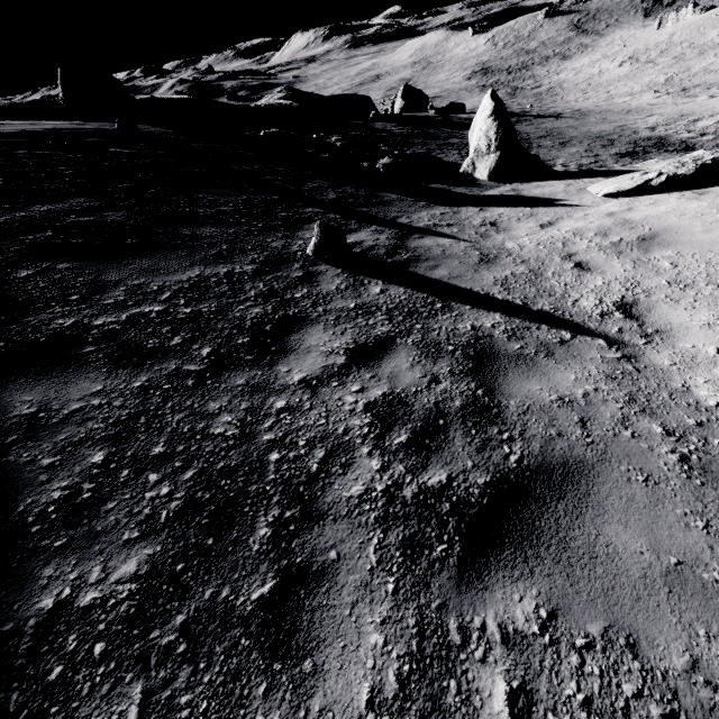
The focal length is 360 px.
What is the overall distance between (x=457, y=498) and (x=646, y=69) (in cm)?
7811

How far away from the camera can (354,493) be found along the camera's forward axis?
238 centimetres

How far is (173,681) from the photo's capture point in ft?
5.18

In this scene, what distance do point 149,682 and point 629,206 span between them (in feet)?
32.7

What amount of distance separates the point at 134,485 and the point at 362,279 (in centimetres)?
378

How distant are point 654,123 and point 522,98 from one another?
38863mm

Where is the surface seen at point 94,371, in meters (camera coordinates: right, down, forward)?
(-2.28, 0.10, 3.10)

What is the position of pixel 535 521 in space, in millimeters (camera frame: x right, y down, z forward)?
(1097, 1012, 2242)

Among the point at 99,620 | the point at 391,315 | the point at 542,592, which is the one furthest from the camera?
the point at 391,315

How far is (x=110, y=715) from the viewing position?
58.1 inches

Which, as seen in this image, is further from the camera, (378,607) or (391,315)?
(391,315)

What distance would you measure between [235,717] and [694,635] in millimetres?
2198

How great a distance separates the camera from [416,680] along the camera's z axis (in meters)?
1.62

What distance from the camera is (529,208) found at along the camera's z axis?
8594 mm

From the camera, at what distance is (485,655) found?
5.56 feet

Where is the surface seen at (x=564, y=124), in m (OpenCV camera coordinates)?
(16.11, -18.49, 28.25)

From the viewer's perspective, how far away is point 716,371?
3.44 meters

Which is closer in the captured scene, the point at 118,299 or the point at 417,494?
the point at 417,494

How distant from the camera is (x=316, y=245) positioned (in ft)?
18.2

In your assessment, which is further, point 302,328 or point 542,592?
point 302,328

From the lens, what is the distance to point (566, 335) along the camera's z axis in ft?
13.4

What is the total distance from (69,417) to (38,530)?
92cm

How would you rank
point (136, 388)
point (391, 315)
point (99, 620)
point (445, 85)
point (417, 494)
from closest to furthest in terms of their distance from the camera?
point (99, 620) → point (417, 494) → point (136, 388) → point (391, 315) → point (445, 85)
